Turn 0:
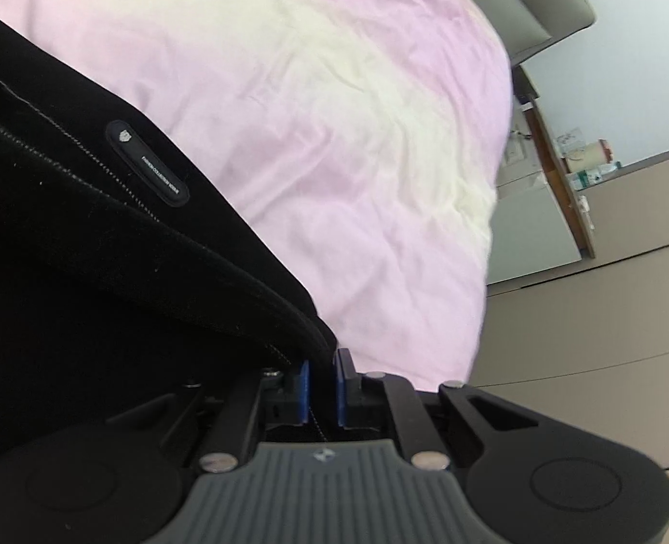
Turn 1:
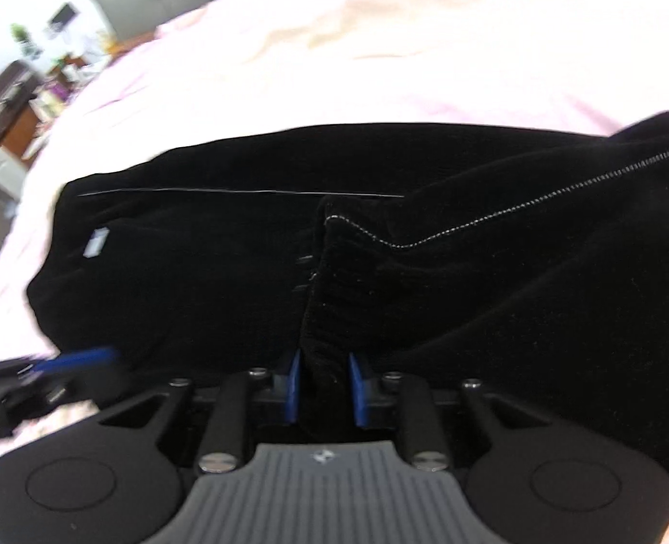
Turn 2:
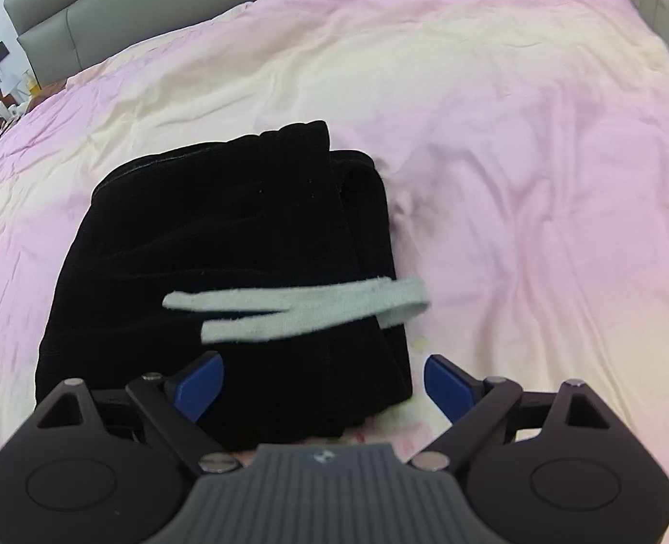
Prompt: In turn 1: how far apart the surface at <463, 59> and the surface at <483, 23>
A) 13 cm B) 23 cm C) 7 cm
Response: C

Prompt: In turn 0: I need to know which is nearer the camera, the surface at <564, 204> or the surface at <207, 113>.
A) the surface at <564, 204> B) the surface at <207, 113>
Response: B

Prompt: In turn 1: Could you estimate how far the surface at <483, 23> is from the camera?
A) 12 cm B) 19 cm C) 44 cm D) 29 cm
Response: D

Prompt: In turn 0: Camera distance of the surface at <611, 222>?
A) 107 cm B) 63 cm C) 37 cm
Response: A

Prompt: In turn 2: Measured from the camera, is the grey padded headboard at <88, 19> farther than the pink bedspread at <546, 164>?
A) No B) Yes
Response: B

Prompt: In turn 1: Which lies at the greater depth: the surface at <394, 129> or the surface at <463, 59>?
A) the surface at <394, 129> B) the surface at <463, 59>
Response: B

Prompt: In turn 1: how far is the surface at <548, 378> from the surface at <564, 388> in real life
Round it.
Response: 1 cm

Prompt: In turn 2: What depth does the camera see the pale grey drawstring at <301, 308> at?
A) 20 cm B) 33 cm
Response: A

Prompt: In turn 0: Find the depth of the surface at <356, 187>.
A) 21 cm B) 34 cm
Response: B

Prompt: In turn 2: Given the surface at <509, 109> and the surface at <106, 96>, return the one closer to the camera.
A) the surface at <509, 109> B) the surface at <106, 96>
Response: A

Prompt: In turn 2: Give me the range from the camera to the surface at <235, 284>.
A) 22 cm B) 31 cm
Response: A

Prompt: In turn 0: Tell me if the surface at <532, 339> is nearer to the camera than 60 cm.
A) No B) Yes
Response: A

